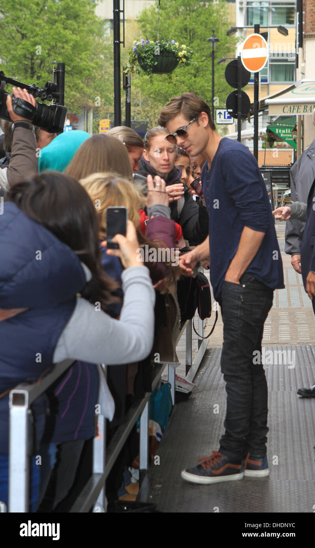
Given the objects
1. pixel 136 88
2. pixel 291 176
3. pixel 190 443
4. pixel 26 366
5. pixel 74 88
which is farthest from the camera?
pixel 136 88

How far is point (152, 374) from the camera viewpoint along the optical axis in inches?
137

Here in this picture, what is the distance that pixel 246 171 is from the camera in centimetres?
319

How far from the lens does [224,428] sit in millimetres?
4230

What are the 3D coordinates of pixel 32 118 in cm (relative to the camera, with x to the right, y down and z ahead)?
(-77, -96, 391)

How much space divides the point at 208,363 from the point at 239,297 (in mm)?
2781

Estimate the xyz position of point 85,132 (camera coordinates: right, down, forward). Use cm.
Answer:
(-42, -82, 367)

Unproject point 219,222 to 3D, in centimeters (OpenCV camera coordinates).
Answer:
(32, -27, 331)

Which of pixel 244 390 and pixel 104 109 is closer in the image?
pixel 244 390

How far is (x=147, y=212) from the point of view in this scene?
3039mm

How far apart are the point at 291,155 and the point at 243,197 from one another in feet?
133

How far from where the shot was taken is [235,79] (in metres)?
14.0

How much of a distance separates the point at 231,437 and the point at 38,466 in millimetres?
1629

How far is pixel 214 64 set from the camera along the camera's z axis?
39.8m

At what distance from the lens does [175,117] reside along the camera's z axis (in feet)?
11.4

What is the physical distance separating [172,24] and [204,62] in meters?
3.48

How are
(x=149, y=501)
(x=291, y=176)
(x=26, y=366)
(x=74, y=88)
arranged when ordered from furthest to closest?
(x=74, y=88) → (x=291, y=176) → (x=149, y=501) → (x=26, y=366)

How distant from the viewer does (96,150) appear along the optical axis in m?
2.83

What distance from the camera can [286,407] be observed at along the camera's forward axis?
15.3ft

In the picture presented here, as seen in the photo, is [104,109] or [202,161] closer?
[202,161]

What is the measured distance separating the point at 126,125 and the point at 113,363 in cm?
1211

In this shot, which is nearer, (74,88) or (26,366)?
(26,366)

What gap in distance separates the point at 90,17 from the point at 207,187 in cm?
3879
